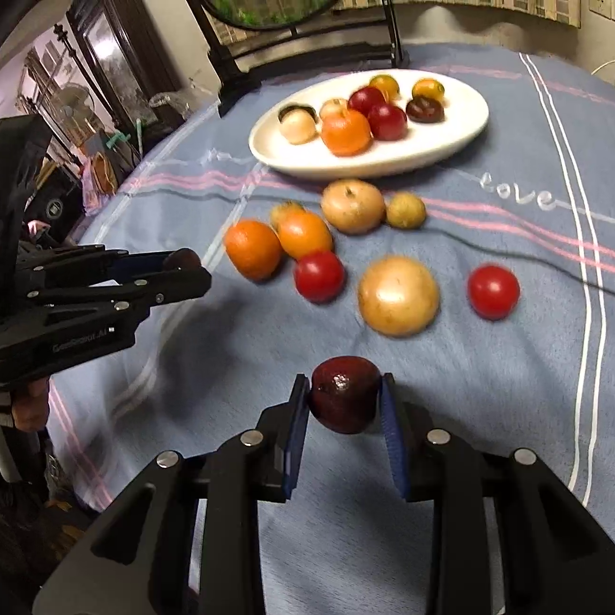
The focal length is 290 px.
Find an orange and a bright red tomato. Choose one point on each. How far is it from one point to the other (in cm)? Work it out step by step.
Orange: pixel (251, 244), depth: about 18.6 cm
Bright red tomato: pixel (493, 287), depth: about 14.2 cm
Gap in the image plane: about 14.6 cm
Depth gap = 18.6 - 14.2 = 4.4 cm
Total distance = sqrt(gap in the image plane^2 + depth gap^2) = sqrt(14.6^2 + 4.4^2) = 15.2 cm
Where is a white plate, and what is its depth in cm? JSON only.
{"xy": [472, 114], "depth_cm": 22.4}
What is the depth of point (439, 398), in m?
0.144
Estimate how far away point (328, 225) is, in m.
0.219
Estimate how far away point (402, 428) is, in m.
0.081
